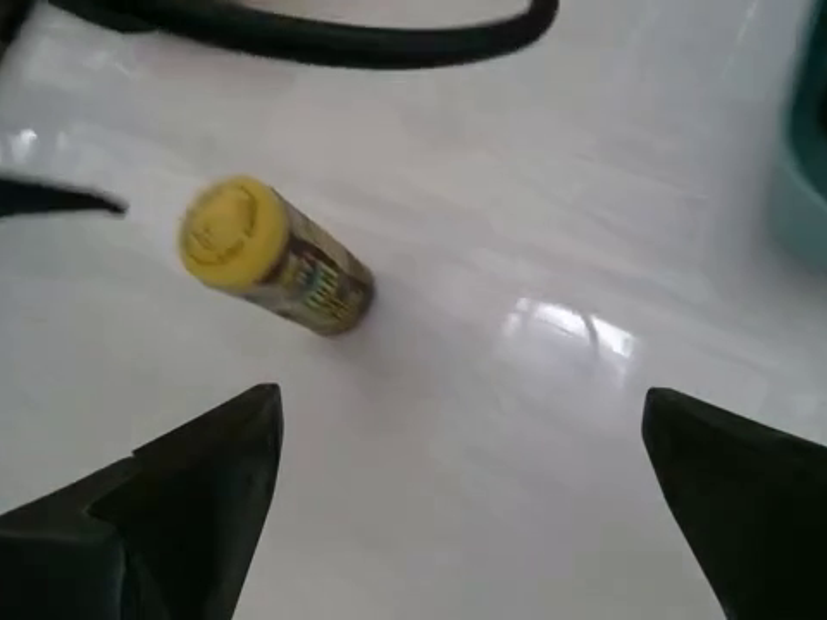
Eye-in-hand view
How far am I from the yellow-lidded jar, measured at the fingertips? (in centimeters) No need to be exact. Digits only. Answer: 15
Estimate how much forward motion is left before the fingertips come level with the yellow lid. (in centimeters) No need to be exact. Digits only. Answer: 13
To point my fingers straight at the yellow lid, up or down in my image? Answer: up
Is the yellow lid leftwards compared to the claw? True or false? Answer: true
